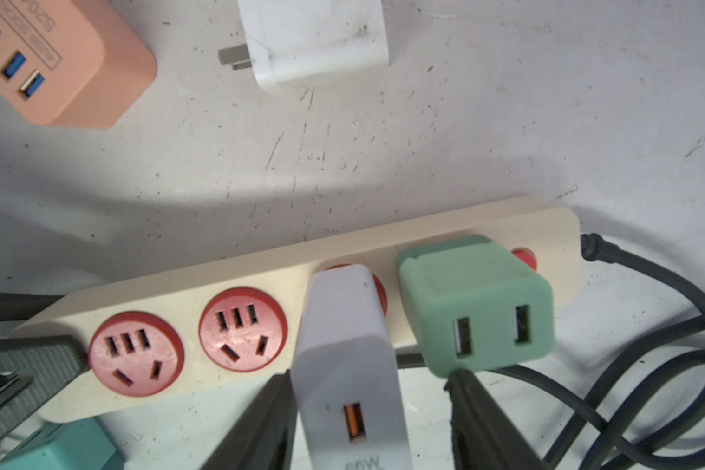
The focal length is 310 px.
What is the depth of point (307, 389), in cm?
8.6
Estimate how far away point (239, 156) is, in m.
0.16
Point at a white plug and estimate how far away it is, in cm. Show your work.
Pixel: (351, 325)
Endpoints: (294, 393), (397, 374)
Apparent size = √((397 - 294)² + (393 - 374)²) = 105 px
Real size ≈ 2.9 cm
Depth = focal length × real size / apparent size = 310 × 2.9 / 105 = 8.6 cm
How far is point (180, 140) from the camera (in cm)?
16.2
